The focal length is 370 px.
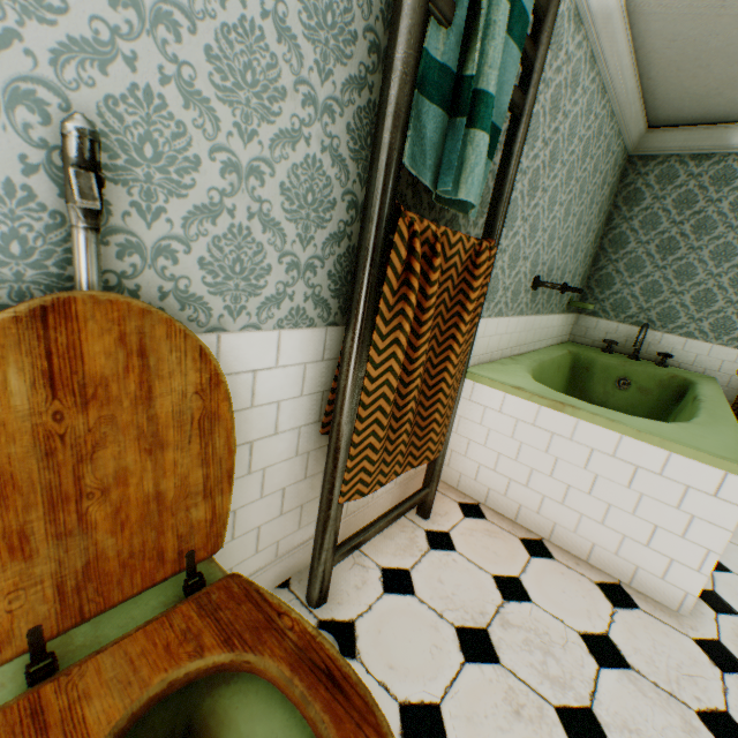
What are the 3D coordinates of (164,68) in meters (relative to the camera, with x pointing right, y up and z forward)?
(-0.43, 0.64, 0.78)

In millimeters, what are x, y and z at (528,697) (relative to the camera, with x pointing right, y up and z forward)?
(591, -1214, 1365)

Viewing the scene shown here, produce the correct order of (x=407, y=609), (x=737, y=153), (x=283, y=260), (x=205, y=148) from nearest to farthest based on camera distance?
(x=205, y=148) < (x=283, y=260) < (x=407, y=609) < (x=737, y=153)

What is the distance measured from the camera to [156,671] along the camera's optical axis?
76cm

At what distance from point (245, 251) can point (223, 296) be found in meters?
0.14

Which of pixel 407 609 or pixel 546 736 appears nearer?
pixel 546 736

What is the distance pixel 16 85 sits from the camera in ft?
2.10

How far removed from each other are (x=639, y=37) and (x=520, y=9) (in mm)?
2107

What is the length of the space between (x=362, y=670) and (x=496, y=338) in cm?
219

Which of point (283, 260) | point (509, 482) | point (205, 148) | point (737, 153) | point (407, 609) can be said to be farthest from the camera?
point (737, 153)

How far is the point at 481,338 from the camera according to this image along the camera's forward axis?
256 cm

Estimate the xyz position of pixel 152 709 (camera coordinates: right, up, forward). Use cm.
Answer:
(-50, -79, 86)

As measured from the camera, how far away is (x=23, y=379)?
0.66 metres

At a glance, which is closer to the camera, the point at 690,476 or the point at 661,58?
the point at 690,476

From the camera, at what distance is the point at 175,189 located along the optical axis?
871 mm

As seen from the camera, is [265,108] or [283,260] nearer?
[265,108]

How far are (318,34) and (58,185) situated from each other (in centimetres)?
79

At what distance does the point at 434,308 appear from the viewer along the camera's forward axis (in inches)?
57.1

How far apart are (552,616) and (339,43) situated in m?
2.39

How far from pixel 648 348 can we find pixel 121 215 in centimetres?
503

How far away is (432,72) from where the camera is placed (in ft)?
3.72

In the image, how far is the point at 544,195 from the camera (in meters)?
2.62

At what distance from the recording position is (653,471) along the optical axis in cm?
186
